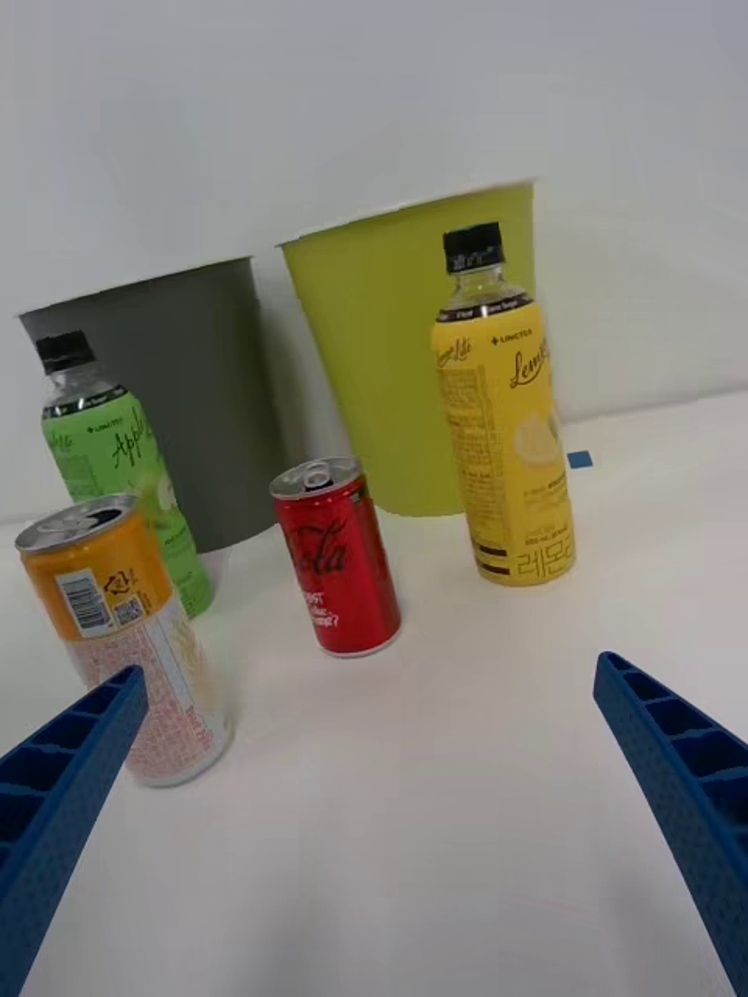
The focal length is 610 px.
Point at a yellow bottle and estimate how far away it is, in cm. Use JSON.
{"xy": [491, 354], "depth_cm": 31.6}
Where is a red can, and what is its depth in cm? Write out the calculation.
Position in the image: (331, 527)
Opposite edges: (311, 462), (366, 654)
Size in the image = sqrt((366 - 311)^2 + (654 - 462)^2) = 200 px
True size ≈ 11.4 cm
Depth = focal length * true size / size in the image = 610 * 11.4 / 200 = 34.8 cm
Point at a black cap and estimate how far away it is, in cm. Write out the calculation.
Position in the image: (474, 246)
Opposite edges: (447, 253), (500, 241)
Size in the image = sqrt((500 - 447)^2 + (253 - 241)^2) = 54 px
True size ≈ 2.8 cm
Depth = focal length * true size / size in the image = 610 * 2.8 / 54 = 31.6 cm
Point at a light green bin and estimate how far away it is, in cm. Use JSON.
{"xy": [373, 306], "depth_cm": 42.6}
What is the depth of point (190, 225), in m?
0.578
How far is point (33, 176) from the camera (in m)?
0.570
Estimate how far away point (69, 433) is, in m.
0.381
